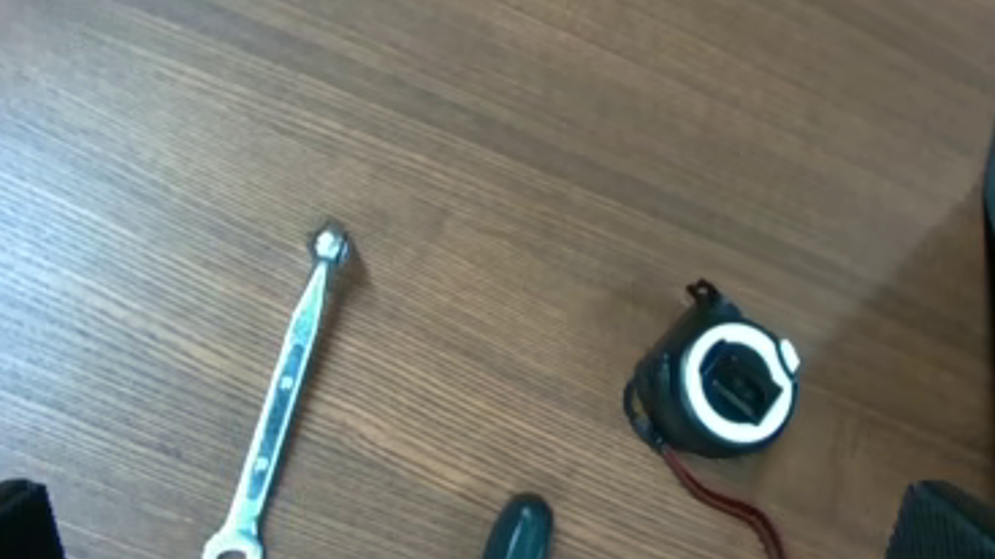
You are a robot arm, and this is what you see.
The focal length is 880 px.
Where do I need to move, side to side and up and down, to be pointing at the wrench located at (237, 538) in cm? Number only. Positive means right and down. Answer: -8.4, 16.3
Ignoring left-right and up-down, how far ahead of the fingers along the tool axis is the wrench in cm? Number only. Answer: 15.3
